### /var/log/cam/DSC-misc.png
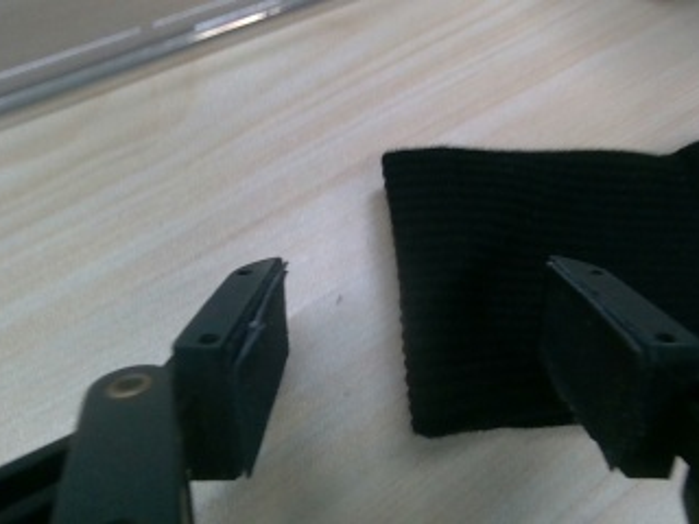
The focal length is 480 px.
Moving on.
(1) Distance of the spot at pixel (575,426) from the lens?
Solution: 0.112 meters
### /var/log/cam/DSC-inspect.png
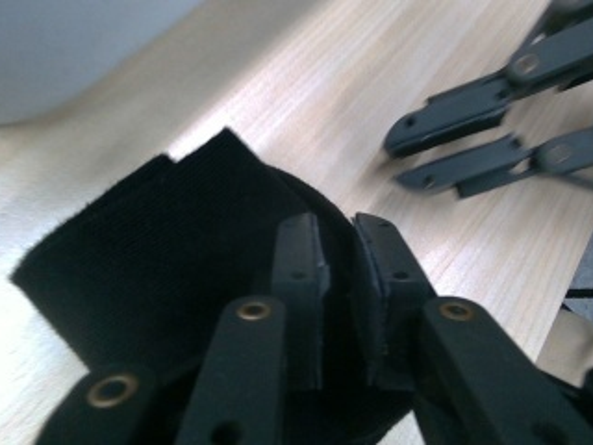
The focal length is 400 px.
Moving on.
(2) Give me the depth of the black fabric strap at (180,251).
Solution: 0.089 meters
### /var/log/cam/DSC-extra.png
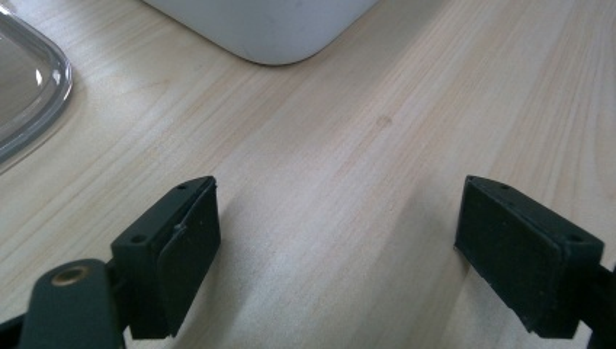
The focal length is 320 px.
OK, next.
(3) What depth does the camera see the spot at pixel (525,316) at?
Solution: 0.065 meters
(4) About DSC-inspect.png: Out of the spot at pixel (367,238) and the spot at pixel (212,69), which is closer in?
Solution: the spot at pixel (367,238)
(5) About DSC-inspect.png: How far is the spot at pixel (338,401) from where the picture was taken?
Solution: 0.085 meters
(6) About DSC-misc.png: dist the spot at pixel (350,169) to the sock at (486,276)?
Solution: 0.054 meters
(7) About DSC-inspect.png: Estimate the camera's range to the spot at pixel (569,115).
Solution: 0.204 meters
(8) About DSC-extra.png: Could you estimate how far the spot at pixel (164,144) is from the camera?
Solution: 0.120 meters
